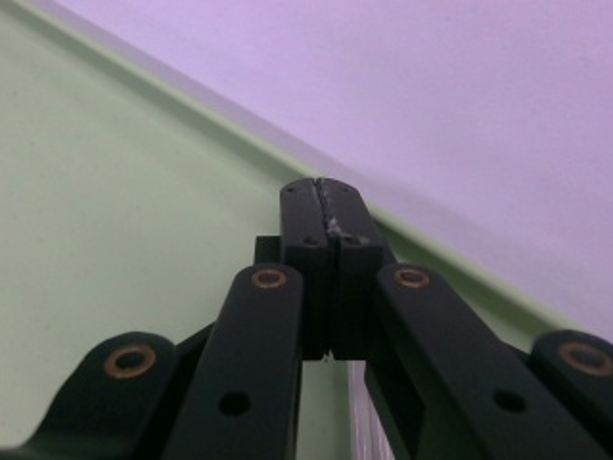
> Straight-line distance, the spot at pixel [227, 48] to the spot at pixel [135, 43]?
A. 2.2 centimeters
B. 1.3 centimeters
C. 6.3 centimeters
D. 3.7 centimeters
D
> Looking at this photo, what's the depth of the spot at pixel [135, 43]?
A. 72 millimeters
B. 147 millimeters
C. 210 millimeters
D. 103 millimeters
B
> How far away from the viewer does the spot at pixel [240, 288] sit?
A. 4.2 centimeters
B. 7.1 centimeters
B
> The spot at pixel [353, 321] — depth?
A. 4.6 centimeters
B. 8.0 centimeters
B
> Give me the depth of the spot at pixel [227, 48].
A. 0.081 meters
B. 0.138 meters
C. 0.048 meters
B
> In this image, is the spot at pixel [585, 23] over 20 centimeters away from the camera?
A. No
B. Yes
A
